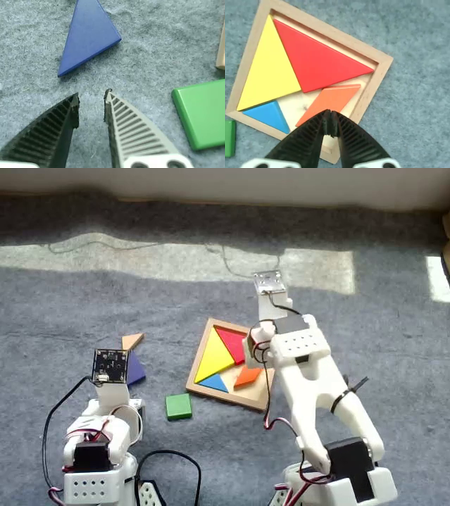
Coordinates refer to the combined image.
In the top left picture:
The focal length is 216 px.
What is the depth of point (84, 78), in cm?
14.2
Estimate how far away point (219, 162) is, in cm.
12.8
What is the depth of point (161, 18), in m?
0.14
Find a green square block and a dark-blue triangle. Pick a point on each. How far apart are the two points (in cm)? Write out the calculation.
Green square block: pixel (210, 111), depth ≈ 12.4 cm
Dark-blue triangle: pixel (88, 29), depth ≈ 13.8 cm
Difference in the image plane ≈ 8.5 cm
Depth difference = 13.8 − 12.4 = 1.4 cm
Straight-line distance = √(difference in the image plane² + depth difference²) = √(8.5² + 1.4²) = 8.6 cm
